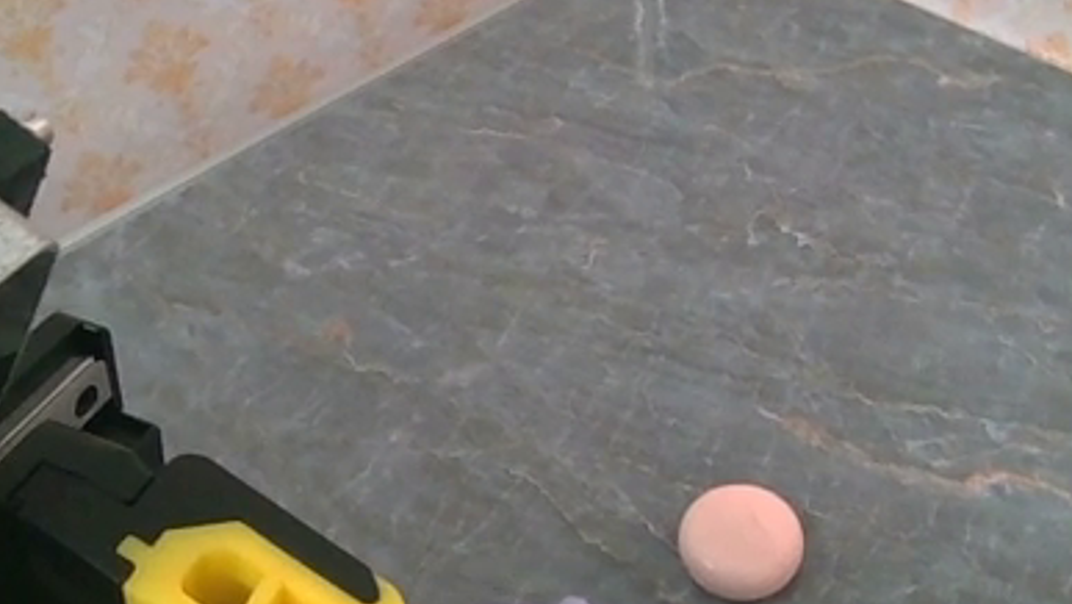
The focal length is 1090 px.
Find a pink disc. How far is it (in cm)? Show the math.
Position in the image: (738, 533)
Edges: (680, 543), (801, 543)
Apparent size = 801 − 680 = 121 px
True size ≈ 4.8 cm
Depth = focal length × true size / apparent size = 1090 × 4.8 / 121 = 43.2 cm
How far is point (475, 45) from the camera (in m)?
0.729
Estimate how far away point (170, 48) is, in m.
0.698
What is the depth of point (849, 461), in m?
0.470
